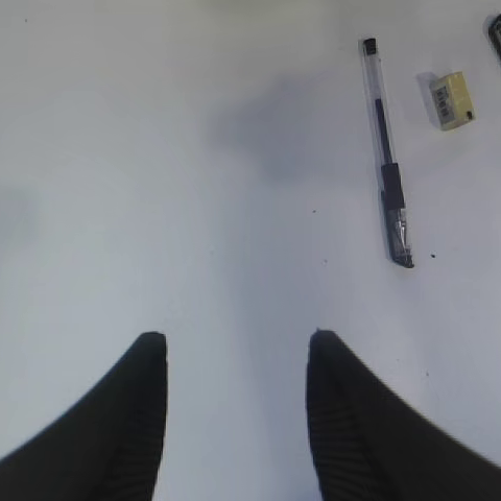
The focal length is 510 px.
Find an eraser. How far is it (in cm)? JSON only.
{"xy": [450, 98], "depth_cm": 33.0}
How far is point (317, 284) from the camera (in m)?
0.329
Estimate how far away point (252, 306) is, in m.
0.323
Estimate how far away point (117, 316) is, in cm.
31.3
